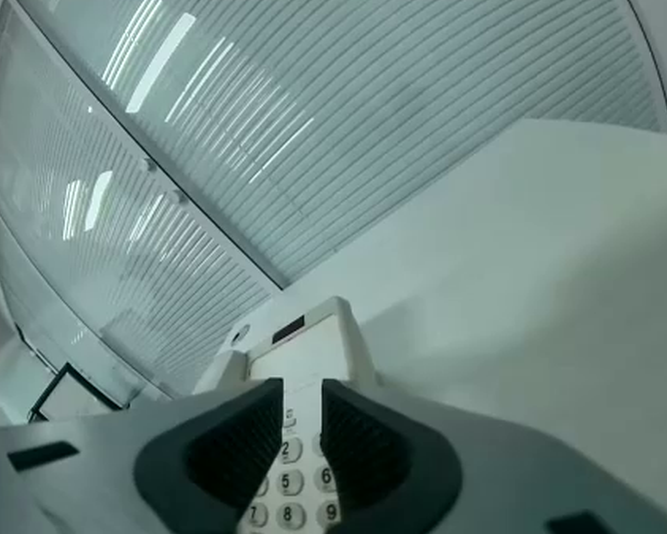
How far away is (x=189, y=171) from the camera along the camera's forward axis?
18.21 inches

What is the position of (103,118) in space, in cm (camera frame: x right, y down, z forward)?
(-54.8, -36.5, 36.1)

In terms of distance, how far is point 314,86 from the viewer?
0.365 metres

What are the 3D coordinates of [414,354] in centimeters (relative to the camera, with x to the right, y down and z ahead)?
(7.3, 7.8, 20.8)

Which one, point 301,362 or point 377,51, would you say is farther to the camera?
point 377,51

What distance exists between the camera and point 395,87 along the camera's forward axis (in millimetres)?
358

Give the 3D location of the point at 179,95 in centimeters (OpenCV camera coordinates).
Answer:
(-31.3, -36.3, 37.0)

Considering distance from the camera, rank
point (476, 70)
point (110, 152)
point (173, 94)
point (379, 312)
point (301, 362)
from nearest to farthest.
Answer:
point (301, 362) → point (379, 312) → point (476, 70) → point (173, 94) → point (110, 152)

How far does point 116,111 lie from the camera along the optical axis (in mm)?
371

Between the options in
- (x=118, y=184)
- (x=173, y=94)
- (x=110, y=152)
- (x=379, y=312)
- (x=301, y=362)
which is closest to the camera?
(x=301, y=362)

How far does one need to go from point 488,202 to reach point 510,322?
0.620ft

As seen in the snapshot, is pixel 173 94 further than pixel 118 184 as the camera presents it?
No

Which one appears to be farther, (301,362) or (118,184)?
(118,184)

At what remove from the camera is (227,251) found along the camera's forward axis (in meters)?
0.532

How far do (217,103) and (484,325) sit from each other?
54.9 centimetres

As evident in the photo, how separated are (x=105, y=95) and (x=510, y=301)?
2.788 ft

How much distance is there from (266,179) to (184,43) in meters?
0.345

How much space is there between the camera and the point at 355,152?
427 millimetres

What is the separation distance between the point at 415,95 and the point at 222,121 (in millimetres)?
374

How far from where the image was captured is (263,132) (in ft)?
1.360

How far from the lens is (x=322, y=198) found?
48.1 centimetres

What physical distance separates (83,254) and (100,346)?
73.8 cm

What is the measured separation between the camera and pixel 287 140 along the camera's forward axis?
1.383 ft
